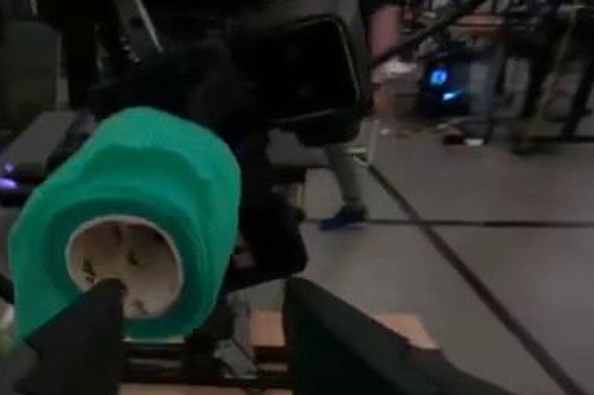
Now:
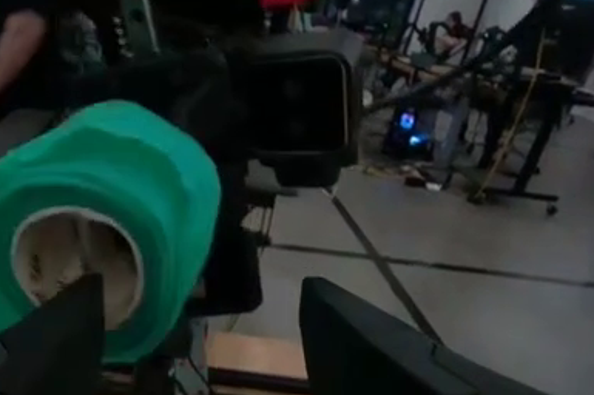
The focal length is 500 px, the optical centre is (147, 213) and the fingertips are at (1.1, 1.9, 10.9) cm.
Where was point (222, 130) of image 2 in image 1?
[234, 108]
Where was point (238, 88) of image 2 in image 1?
[243, 66]
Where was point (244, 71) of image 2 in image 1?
[246, 49]
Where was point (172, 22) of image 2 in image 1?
[171, 16]
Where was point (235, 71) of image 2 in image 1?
[237, 53]
